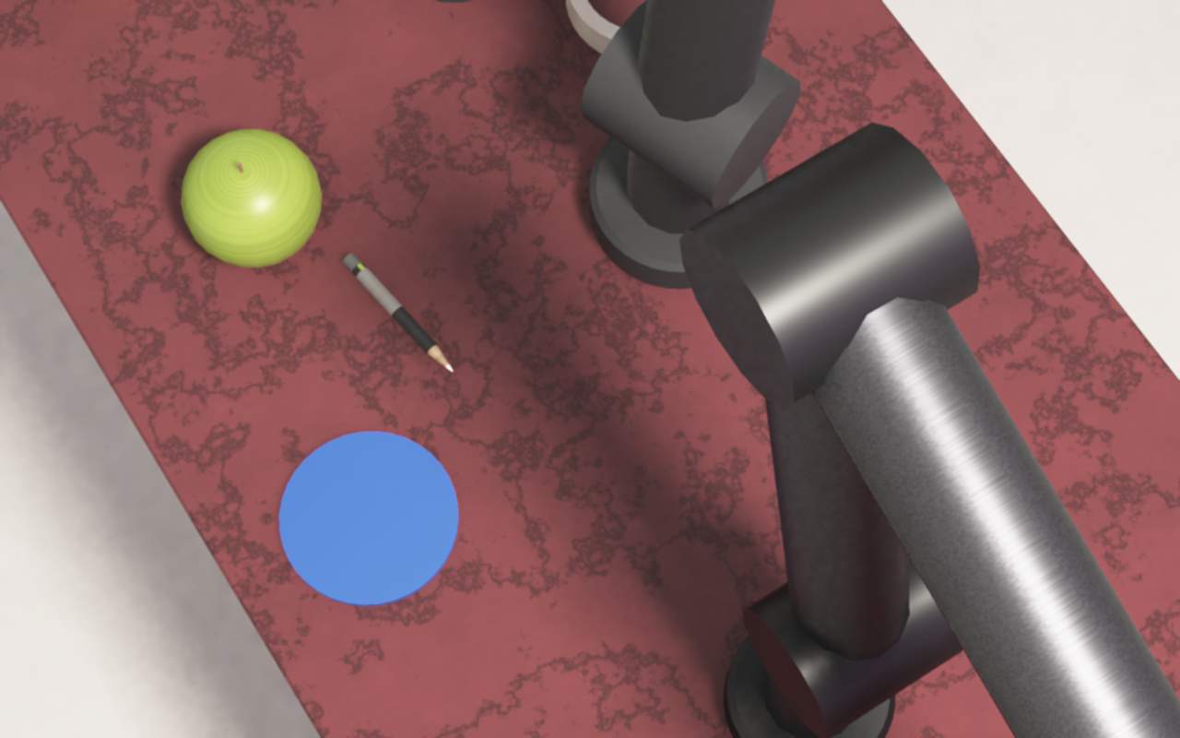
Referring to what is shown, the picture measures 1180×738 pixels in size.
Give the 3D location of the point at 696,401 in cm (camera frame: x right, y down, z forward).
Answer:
(6.3, 1.9, 116.5)

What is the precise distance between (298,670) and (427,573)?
0.297 feet

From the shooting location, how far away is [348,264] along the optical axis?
118.3cm

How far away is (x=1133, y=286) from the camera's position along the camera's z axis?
6.180 ft

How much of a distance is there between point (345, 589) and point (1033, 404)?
419 millimetres

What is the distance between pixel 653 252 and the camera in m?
1.158

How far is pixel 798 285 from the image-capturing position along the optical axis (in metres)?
0.641

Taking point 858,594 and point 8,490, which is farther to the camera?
point 8,490

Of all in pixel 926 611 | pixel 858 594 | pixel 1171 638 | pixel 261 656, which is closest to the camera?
pixel 858 594

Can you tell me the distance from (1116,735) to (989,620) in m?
0.055

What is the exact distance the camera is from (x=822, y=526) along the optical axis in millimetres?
785

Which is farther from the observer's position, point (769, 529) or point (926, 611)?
point (769, 529)

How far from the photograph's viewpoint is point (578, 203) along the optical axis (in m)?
1.207

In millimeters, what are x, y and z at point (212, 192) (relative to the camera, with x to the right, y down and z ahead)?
(-217, -101, 1128)

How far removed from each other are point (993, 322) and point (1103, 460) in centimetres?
10.5

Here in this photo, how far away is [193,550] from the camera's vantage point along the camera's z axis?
178.9cm

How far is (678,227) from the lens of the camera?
115.3 centimetres
